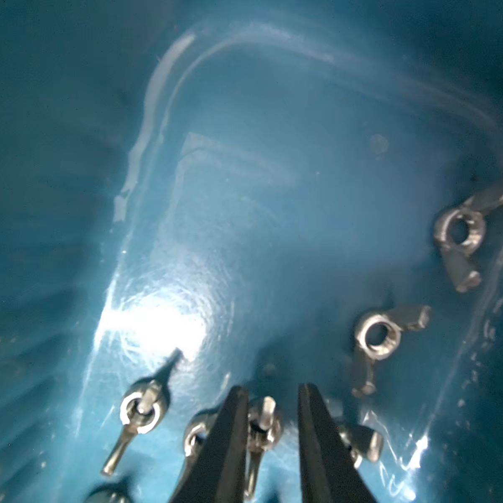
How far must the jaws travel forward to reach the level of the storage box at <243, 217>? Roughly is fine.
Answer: 3 cm
